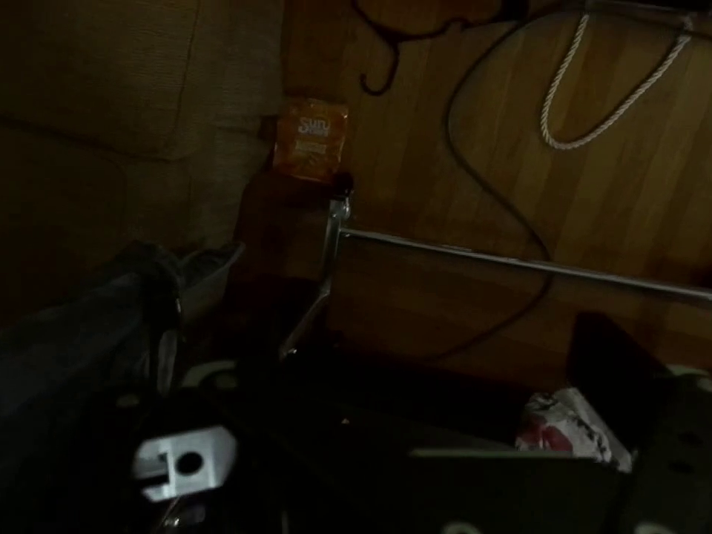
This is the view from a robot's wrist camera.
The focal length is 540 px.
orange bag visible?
yes
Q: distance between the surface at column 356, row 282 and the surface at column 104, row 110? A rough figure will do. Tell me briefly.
Around 60 centimeters.
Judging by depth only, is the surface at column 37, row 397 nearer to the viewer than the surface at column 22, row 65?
yes
